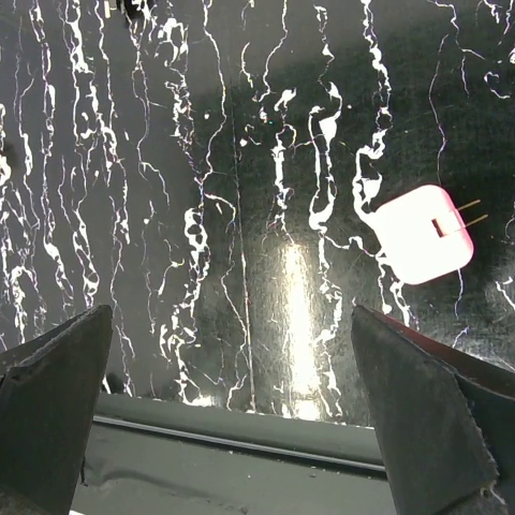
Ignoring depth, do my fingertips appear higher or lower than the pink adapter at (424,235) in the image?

lower

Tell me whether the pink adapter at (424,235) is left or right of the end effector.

right

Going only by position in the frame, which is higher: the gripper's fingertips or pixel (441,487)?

the gripper's fingertips

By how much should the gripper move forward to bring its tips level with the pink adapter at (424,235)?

13.0 centimetres

